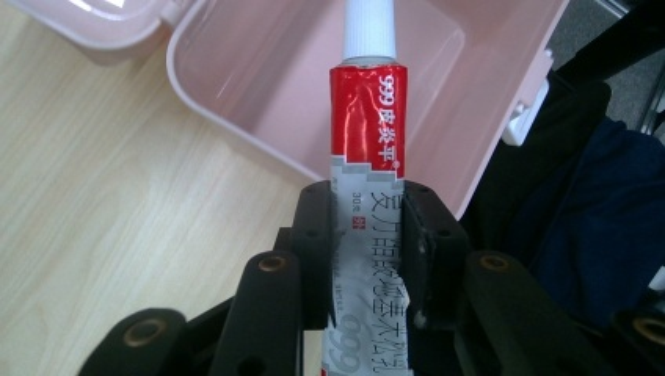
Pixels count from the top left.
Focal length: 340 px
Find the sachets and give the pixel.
No sachets in view.
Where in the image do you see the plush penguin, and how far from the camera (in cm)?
Plush penguin not found.
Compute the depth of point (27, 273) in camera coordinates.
Approx. 24.7cm.
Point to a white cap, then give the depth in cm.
(369, 28), 9.5cm
